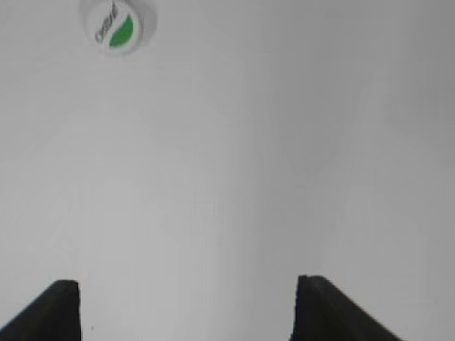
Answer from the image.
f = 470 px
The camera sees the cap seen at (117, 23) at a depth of 11.4 in.
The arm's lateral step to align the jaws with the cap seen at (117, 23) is 1.6 in left.
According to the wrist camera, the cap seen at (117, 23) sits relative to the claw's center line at 2.3 in up.
